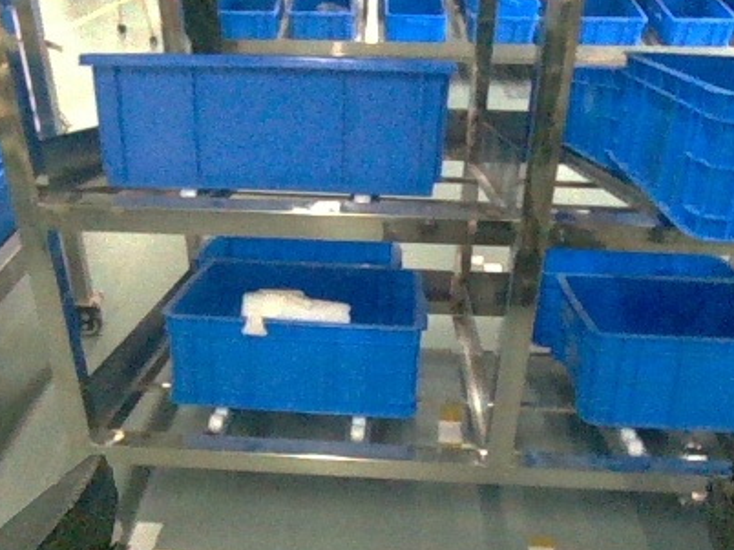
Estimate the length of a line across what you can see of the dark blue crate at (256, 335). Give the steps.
Physical size ≈ 40.0 cm
Edges: (169, 331), (419, 344)
Size in the image = sqrt((419 - 169)^2 + (344 - 331)^2) = 250 px
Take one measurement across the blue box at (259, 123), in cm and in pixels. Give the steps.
Physical size ≈ 44.8 cm
Edges: (99, 119), (444, 129)
Size in the image = sqrt((444 - 99)^2 + (129 - 119)^2) = 345 px
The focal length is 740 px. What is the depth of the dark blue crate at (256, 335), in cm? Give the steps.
Depth = focal length * physical size / size in the image = 740 * 40.0 / 250 = 118.4 cm
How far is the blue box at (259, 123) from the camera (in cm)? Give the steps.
Depth = focal length * physical size / size in the image = 740 * 44.8 / 345 = 96.1 cm
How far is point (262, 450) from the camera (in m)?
1.160
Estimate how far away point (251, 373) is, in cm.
120.9
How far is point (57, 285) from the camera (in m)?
1.018
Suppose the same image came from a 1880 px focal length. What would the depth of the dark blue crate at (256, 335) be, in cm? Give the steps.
Depth = focal length * physical size / size in the image = 1880 * 40.0 / 250 = 300.8 cm
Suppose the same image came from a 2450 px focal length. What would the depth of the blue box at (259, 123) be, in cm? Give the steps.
Depth = focal length * physical size / size in the image = 2450 * 44.8 / 345 = 318.1 cm
